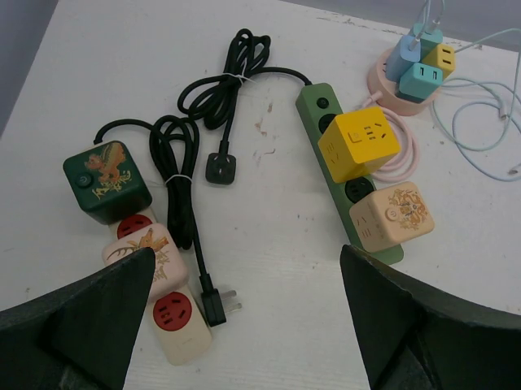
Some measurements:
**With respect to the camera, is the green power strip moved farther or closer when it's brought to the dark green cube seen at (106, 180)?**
closer

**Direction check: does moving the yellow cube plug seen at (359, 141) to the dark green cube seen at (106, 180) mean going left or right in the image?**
left

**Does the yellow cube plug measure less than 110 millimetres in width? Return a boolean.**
true

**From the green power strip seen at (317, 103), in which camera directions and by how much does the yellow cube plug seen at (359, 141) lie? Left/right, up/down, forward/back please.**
right by 30 millimetres, down by 63 millimetres and back by 79 millimetres

